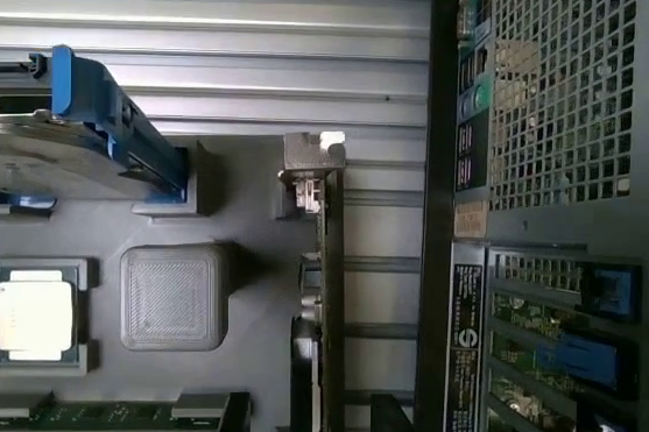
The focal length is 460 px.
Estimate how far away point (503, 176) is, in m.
0.20
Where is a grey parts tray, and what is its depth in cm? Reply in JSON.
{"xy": [253, 330], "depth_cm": 26.1}
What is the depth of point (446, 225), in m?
0.25
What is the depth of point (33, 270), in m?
0.25
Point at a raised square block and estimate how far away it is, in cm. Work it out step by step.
Location: (173, 297)
Opposite edges: (175, 245), (175, 351)
Span in pixels = 351 − 245 = 106 px
True span ≈ 2.9 cm
Distance from the camera = focal length × true span ÷ span in pixels = 460 × 2.9 ÷ 106 = 12.6 cm
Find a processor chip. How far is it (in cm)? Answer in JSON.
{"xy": [35, 316], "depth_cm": 24.4}
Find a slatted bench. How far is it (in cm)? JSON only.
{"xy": [195, 15], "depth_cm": 27.1}
